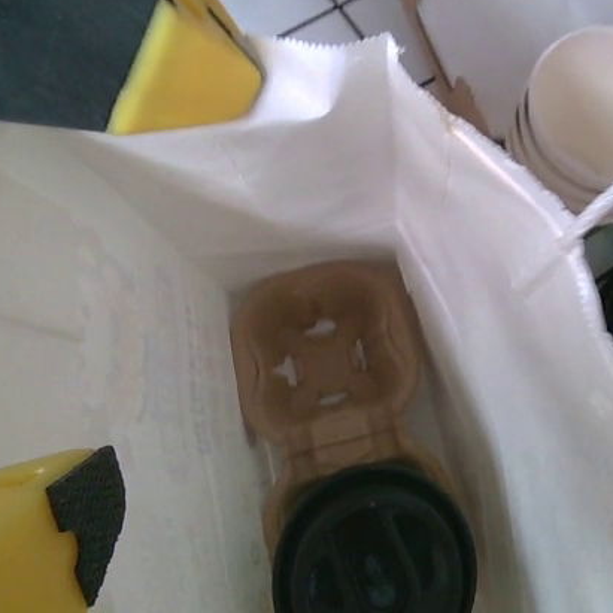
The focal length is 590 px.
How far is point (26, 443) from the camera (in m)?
0.146
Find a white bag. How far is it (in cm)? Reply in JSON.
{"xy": [115, 248], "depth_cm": 20.5}
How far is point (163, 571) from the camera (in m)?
0.205
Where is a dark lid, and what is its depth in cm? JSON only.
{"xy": [378, 542], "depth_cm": 25.0}
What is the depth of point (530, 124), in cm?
29.1
